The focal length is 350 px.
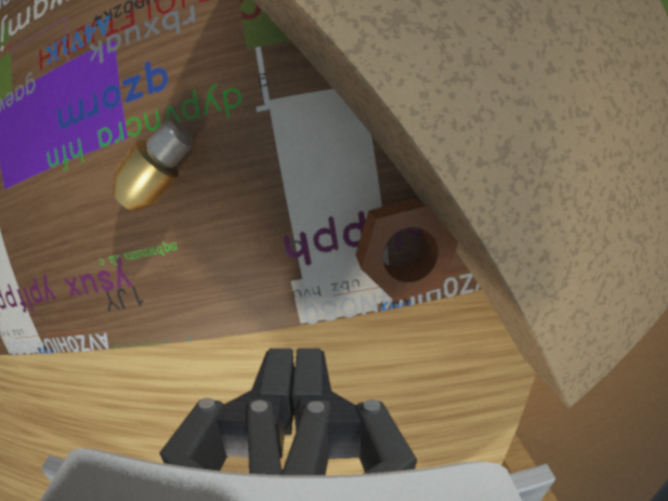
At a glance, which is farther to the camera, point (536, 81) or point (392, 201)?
point (392, 201)

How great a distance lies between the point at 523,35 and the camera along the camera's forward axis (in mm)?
74

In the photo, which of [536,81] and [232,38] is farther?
[232,38]

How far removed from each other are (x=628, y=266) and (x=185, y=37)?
190mm

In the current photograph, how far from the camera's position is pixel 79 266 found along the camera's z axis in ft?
0.430

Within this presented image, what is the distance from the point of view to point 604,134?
0.274 feet

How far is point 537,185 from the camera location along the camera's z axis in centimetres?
8.7

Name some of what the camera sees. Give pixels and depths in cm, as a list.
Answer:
- plug [151, 166]: 10.3 cm
- nut [413, 273]: 13.1 cm
- box [524, 147]: 8.4 cm

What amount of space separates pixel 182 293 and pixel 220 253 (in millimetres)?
26

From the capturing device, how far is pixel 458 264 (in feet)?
0.466

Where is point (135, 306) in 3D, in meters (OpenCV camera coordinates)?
(-0.089, 0.025, 0.138)

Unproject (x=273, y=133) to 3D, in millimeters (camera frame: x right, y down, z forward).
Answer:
(-22, -43, 122)

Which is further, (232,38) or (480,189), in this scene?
(232,38)

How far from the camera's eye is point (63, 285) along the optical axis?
0.133m

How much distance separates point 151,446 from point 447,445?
17.8 cm

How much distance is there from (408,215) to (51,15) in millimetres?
183

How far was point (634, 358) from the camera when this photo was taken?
141.7 cm

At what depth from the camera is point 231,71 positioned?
0.373ft
